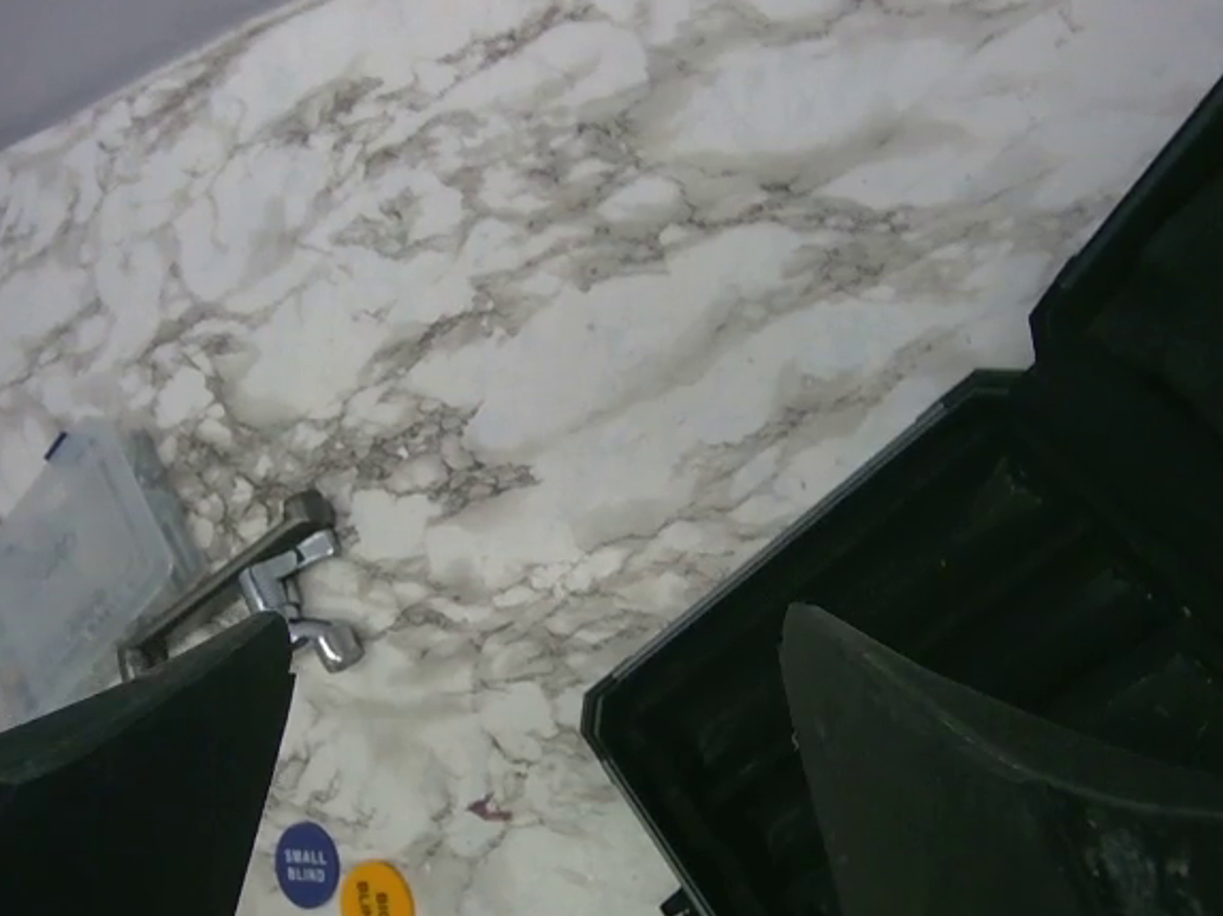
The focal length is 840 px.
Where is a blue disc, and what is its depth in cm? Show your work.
Pixel: (308, 859)
Opposite edges: (307, 823), (307, 906)
Size in the image = 906 - 823 = 83 px
Physical size ~ 4.7 cm
Distance from the camera = focal length * physical size / size in the image = 840 * 4.7 / 83 = 47.6 cm
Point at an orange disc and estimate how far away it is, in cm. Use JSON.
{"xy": [378, 902], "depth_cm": 45.2}
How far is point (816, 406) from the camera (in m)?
0.367
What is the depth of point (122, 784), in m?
0.093
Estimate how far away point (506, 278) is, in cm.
45.2
